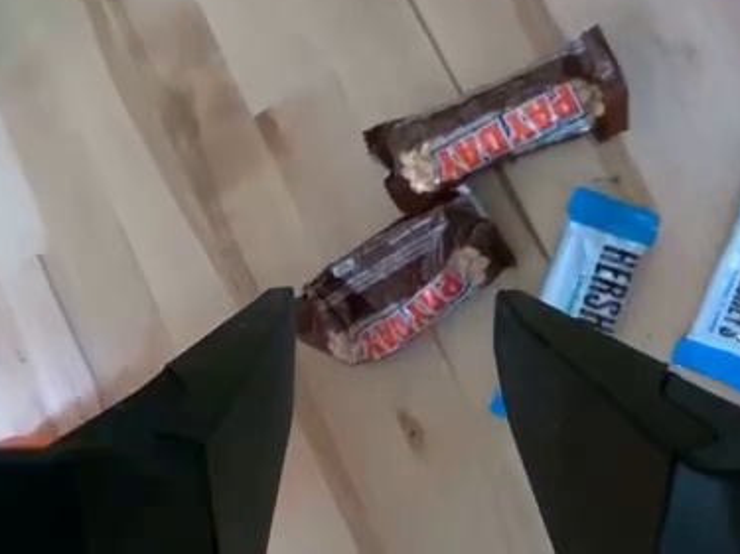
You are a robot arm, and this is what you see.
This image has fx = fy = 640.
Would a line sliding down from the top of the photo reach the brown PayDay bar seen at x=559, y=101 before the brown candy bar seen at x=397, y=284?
yes
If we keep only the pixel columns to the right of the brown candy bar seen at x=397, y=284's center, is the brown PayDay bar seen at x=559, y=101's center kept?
yes
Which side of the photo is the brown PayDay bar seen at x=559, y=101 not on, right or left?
left
